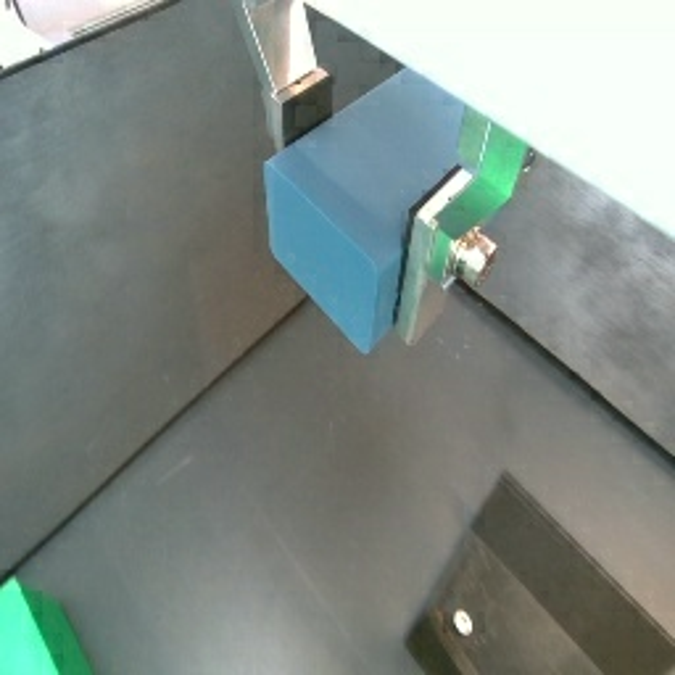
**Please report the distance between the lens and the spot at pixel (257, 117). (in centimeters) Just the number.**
35.6

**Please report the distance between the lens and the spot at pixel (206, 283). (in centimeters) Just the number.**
34.1

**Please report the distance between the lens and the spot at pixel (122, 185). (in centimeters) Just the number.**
30.4

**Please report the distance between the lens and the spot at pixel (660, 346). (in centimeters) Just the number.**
32.6

